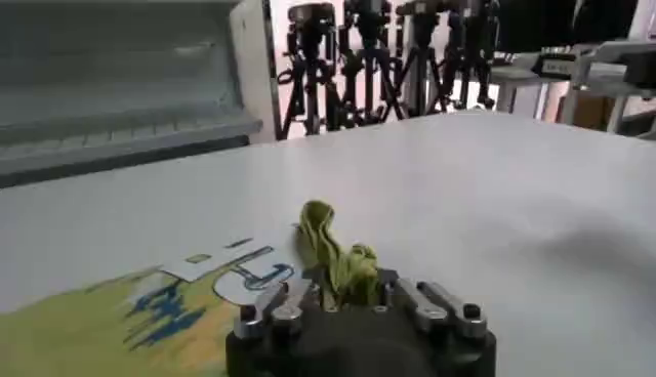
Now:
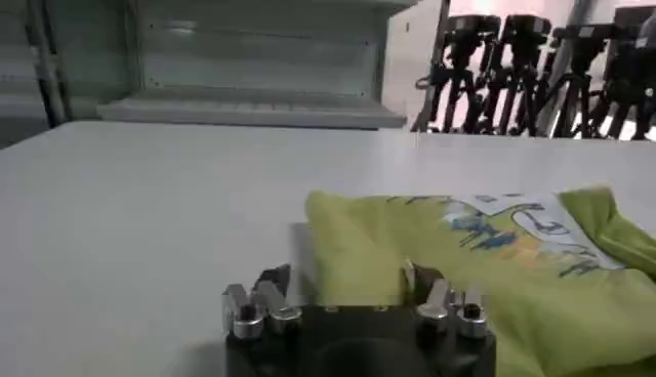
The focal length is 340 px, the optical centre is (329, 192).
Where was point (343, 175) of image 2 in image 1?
[107, 239]
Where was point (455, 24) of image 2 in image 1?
[296, 14]
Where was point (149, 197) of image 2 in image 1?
out of view
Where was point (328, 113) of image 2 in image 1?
[175, 131]
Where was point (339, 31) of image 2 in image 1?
[177, 36]
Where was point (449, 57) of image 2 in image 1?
[299, 49]
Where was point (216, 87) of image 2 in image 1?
[40, 121]
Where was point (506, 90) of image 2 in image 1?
[363, 72]
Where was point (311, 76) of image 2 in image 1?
[158, 89]
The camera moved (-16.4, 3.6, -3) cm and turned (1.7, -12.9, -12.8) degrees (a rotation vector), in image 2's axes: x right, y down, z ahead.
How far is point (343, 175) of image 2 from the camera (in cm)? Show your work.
In image 1: (107, 239)
Lens distortion: small
Without the rotation = (107, 239) rotated by (-1.7, 12.9, 12.8) degrees = (198, 206)
Parallax in x = 198 - 343 = -145 px
Pixels from centre = 198 - 329 = -131 px
Depth = (focal length × move right - pixels from centre × move ahead) / parallax = (340 × (-16.4) - (-131) × (-3)) / (-145) = (-5576 - 393) / (-145) = -5969 / (-145) = 41.2 cm
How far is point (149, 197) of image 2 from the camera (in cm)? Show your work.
In image 1: out of view, so can't triangulate
Depth by eye ≈ 31.2 cm
